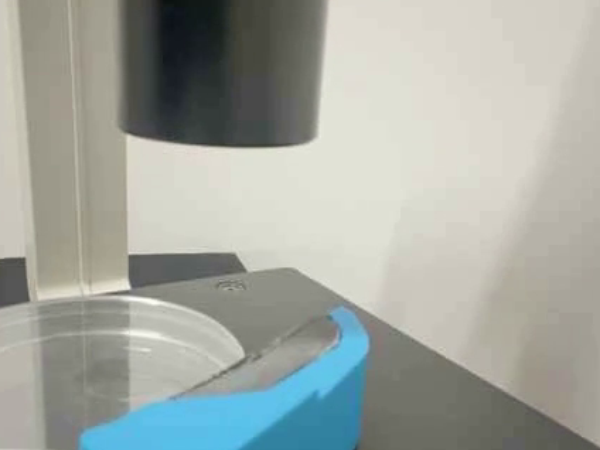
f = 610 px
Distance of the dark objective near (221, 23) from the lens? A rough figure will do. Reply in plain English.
That's 0.11 meters.
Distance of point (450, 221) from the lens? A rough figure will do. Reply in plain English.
That's 0.33 meters.
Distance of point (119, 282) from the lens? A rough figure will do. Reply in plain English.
That's 0.26 meters.
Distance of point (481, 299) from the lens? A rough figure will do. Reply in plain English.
That's 0.31 meters.
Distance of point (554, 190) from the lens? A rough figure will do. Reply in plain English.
That's 0.27 meters.
